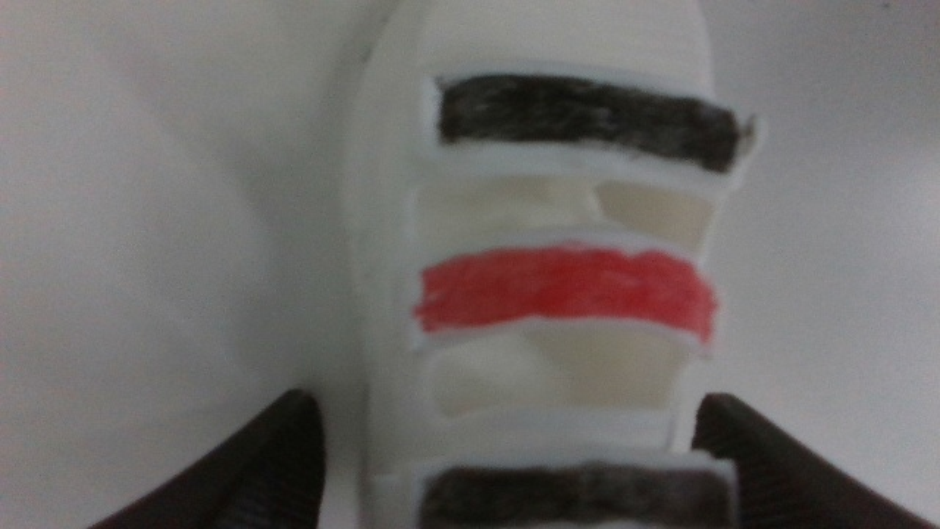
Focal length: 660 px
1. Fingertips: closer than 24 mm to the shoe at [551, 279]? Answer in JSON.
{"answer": false}
